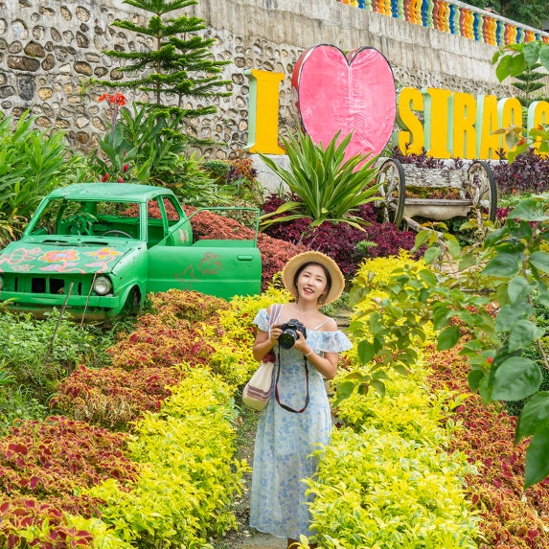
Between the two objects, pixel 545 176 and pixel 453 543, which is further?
pixel 545 176

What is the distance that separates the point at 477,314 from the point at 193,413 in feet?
7.63

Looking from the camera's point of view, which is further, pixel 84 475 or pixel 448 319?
pixel 84 475

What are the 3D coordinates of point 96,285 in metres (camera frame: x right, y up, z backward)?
(-1.31, -0.08, -6.60)

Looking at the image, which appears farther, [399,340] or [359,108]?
[359,108]

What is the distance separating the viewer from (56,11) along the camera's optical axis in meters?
10.7

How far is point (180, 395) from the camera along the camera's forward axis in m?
5.01

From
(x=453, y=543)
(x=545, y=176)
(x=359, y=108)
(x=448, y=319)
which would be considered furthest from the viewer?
(x=545, y=176)

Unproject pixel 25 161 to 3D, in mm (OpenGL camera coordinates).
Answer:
(-2366, 1074, -8507)

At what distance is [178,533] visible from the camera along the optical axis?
3.81 metres

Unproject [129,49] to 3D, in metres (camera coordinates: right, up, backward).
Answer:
(-1.90, 2.97, -11.77)

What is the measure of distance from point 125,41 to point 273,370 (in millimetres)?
8204

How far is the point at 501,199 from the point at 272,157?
14.9 ft

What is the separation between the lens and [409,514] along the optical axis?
3598 millimetres

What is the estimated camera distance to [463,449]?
4.73 metres

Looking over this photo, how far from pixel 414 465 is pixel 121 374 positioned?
1952 millimetres

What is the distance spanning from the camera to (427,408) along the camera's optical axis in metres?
5.33

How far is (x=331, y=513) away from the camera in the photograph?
12.0 feet

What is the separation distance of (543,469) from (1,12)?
31.7ft

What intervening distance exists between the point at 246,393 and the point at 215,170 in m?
7.95

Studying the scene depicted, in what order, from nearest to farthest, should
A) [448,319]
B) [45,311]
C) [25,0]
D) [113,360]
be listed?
[448,319], [113,360], [45,311], [25,0]

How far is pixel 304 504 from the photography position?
14.5 ft

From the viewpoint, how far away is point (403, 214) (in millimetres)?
12492
